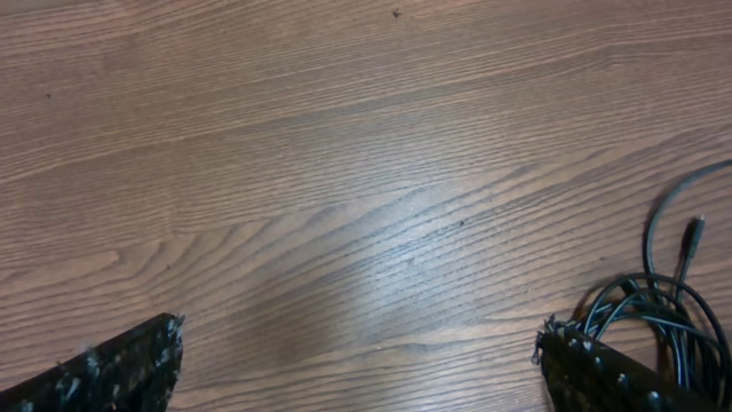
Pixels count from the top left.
camera distance: the spot at (558, 294) less than the spot at (490, 40)? Answer yes or no.
Answer:
Yes.
Give me the direct distance from the spot at (378, 223) to the spot at (558, 294). Round it. Say it as you would aloud.
Answer:
Six inches.
How far apart, point to point, are the spot at (397, 204) and the spot at (658, 73)? Round it. Say it as you would aloud.
Answer:
Eleven inches.
Can you measure the spot at (490, 40) to the spot at (685, 179)? Round it. Say it as you would aloud.
Answer:
Nine inches.
Work out how far the spot at (397, 204) is from the camera's viewpoint. Round it. Say it as you would aloud.
Answer:
Thirteen inches.
From this vantage point, how far off is the spot at (685, 179)? Round it. Say it as you would aloud.
Answer:
Thirteen inches.
What's the z-distance of the spot at (318, 45) from the camera? Round it. Say it as you would aloud.
Answer:
Fourteen inches.
